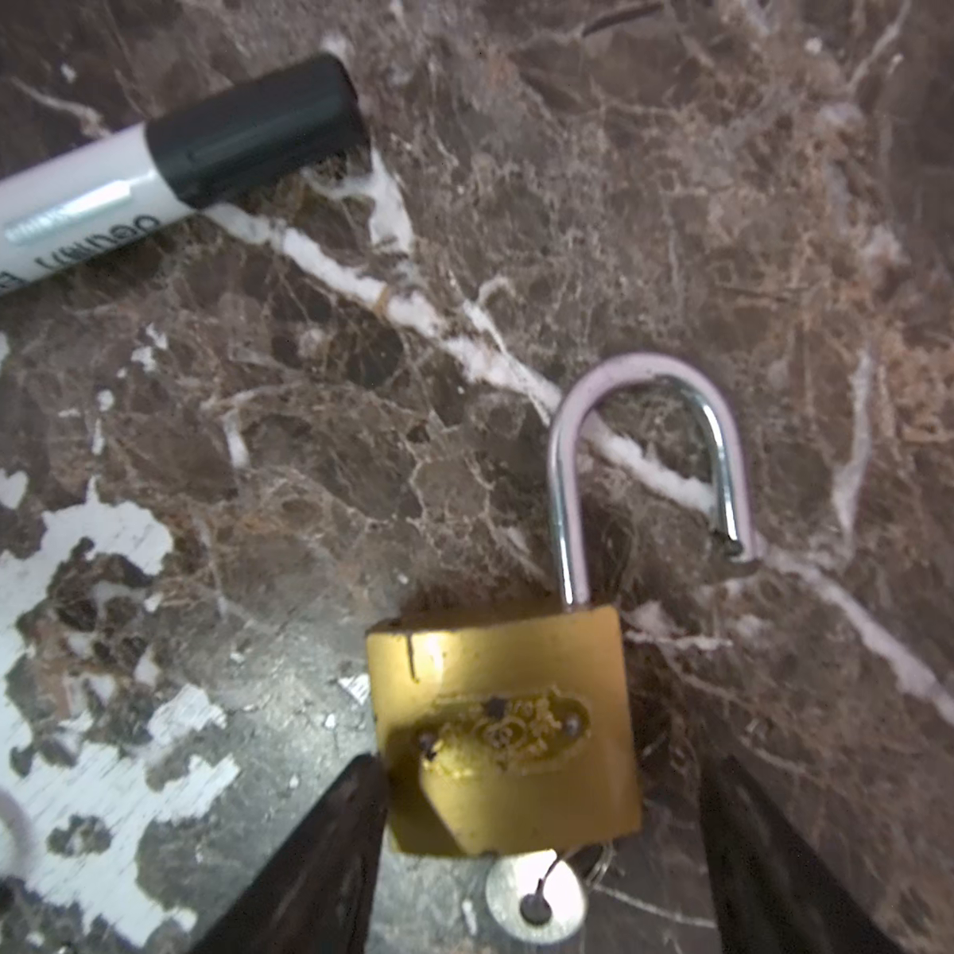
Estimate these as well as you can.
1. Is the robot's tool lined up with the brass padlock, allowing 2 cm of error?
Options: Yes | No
Yes
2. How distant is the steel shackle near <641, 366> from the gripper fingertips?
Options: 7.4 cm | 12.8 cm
7.4 cm
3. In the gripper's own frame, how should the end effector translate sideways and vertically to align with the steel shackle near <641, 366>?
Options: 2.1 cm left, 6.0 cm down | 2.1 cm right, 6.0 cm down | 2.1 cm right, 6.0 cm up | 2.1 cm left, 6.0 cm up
2.1 cm right, 6.0 cm up
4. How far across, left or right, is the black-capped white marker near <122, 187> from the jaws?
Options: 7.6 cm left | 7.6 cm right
7.6 cm left
